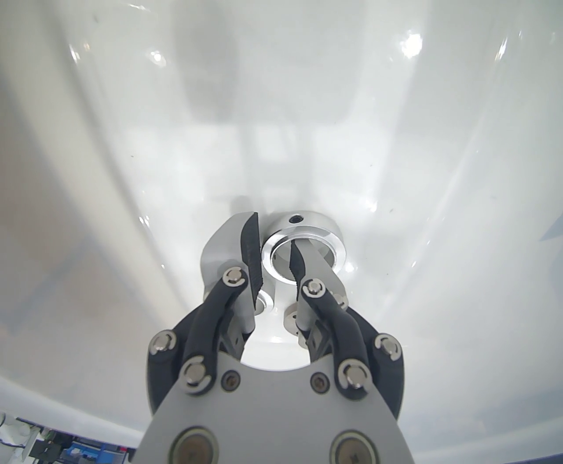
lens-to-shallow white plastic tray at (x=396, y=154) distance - 9 centimetres
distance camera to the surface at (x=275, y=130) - 9 centimetres
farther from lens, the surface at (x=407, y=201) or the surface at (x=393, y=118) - the surface at (x=407, y=201)
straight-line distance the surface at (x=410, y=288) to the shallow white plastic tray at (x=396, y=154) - 10 centimetres
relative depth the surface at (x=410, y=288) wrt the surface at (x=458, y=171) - 6 centimetres
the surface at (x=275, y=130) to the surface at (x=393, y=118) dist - 5 centimetres
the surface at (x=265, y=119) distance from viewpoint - 9 centimetres
